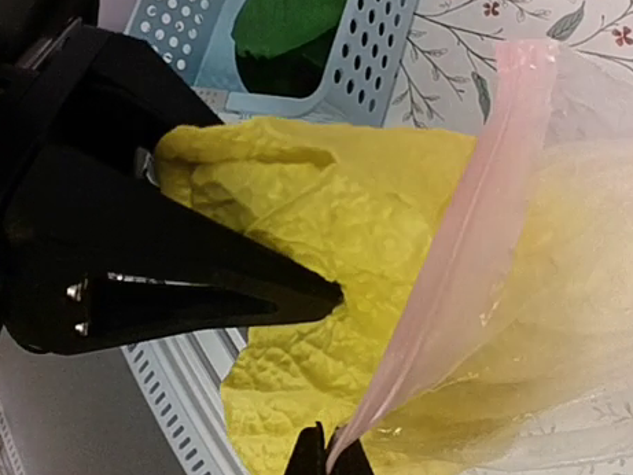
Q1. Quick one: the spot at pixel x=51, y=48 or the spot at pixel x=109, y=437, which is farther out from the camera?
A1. the spot at pixel x=109, y=437

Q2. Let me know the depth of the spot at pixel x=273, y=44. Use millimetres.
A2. 252 millimeters

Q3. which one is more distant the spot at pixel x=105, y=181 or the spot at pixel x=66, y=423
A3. the spot at pixel x=66, y=423

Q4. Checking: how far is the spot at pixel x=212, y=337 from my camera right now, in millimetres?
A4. 348 millimeters

